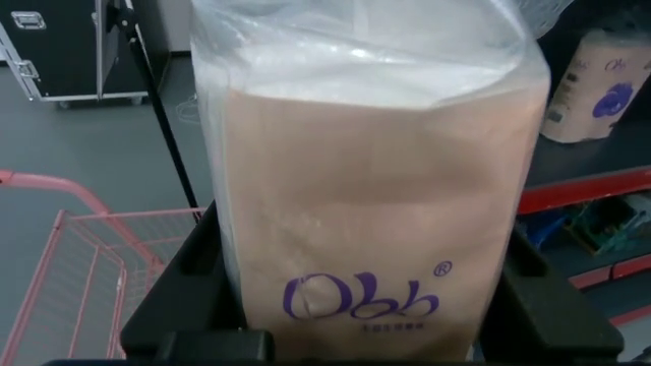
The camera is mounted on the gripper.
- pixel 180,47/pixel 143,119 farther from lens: pixel 180,47
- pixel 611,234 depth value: 0.94 meters
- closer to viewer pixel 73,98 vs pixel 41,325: pixel 41,325
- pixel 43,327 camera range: 1.25 meters
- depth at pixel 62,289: 1.36 meters
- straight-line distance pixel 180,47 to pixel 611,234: 3.28 meters
